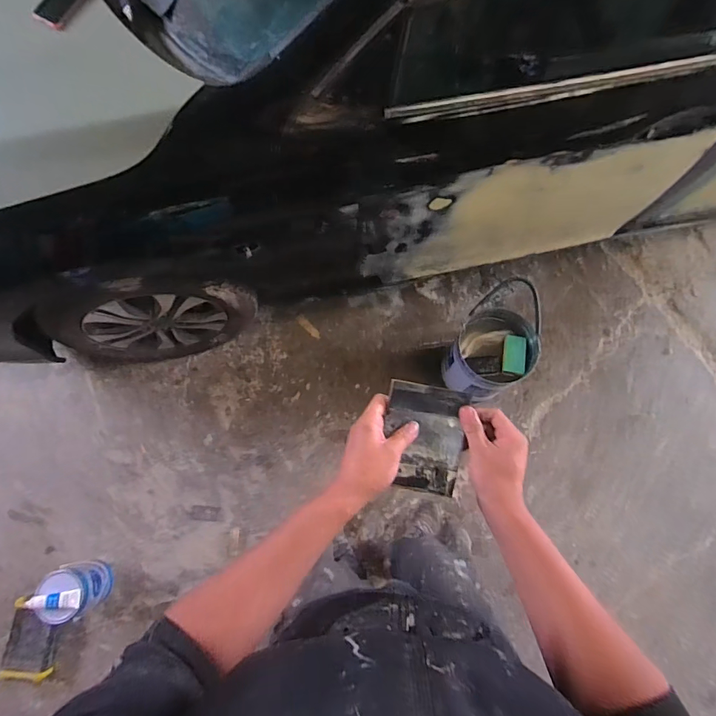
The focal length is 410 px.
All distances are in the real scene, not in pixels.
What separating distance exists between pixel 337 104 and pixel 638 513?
174.3 centimetres

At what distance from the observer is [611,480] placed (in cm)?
162.3

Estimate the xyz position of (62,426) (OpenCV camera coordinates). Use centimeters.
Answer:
(-116.8, 27.0, 164.0)

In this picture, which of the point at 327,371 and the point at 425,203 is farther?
the point at 327,371

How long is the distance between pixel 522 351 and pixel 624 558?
0.88m

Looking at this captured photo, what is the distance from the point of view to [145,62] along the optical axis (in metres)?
0.99

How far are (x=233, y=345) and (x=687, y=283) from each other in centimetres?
205.5

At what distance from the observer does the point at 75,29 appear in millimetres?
940

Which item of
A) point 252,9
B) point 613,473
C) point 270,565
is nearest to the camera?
point 270,565

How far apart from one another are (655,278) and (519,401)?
2.990 ft

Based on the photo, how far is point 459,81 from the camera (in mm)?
968

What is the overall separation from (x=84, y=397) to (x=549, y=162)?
1810 mm

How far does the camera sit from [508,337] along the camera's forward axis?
1.46 m

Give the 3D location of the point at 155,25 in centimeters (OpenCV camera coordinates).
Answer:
(-45.9, -75.3, 93.9)

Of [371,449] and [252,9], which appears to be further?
[252,9]

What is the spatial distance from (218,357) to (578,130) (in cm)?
143.5

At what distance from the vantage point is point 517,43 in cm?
95.3

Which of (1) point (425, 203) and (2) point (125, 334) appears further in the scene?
(2) point (125, 334)

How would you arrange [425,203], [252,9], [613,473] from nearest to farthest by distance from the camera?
1. [252,9]
2. [425,203]
3. [613,473]

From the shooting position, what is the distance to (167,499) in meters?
1.58

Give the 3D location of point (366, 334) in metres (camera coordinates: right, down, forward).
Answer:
(0.037, -0.102, 1.758)

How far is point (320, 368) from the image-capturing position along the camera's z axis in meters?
1.71

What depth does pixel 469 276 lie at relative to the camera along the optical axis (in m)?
1.85
